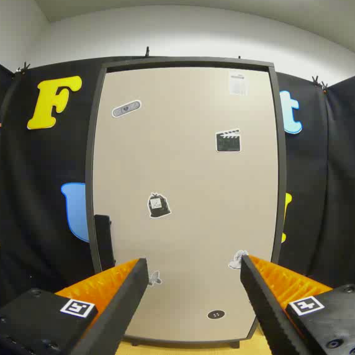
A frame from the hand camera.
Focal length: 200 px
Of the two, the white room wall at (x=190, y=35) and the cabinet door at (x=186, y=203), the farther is the white room wall.
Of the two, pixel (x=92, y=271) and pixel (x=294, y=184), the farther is pixel (x=294, y=184).
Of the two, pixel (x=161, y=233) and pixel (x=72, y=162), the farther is pixel (x=72, y=162).
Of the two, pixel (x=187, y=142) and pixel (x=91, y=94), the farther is pixel (x=91, y=94).
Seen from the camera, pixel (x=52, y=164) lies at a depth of 76.1 cm.
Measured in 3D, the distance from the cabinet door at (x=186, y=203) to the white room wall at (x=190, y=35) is 109.6 cm.
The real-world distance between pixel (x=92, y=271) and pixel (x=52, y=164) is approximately 56.1 cm.
